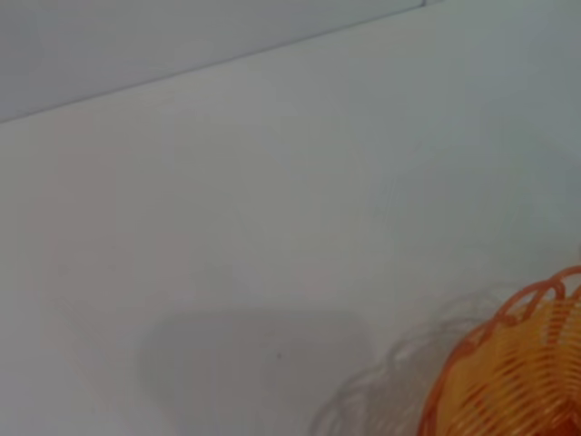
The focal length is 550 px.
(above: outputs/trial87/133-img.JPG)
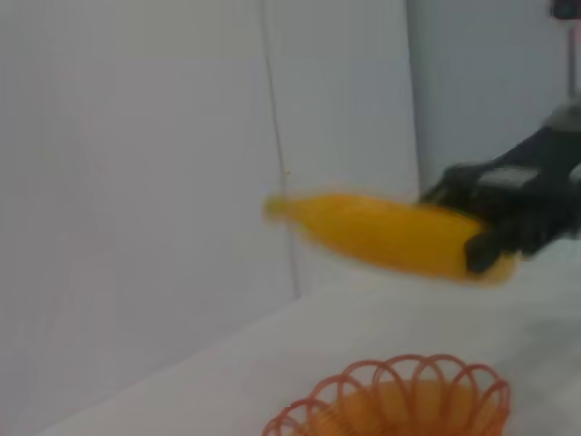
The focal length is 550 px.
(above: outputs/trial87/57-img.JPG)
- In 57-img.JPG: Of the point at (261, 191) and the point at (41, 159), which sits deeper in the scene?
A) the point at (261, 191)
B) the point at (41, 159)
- A) the point at (261, 191)
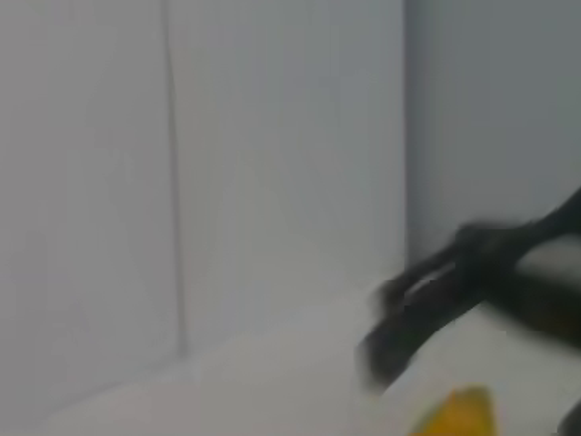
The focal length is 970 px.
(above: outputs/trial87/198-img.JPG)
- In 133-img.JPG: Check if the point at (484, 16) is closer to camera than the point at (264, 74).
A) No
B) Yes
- A) No
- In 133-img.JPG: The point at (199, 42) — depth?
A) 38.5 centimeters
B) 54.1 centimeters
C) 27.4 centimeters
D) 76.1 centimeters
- A) 38.5 centimeters
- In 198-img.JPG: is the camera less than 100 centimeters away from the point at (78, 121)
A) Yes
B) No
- A) Yes
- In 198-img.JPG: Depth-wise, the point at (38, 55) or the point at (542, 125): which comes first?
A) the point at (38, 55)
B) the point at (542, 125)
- A) the point at (38, 55)
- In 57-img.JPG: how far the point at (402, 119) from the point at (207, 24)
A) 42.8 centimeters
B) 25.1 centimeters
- A) 42.8 centimeters
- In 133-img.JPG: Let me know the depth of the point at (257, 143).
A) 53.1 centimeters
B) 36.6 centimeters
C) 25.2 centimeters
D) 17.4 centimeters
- B) 36.6 centimeters
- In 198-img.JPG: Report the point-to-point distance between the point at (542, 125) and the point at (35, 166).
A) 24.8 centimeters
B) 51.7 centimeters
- B) 51.7 centimeters
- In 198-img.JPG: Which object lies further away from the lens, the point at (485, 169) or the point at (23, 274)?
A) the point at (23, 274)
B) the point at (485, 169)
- B) the point at (485, 169)
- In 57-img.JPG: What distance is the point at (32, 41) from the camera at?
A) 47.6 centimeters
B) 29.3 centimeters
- A) 47.6 centimeters
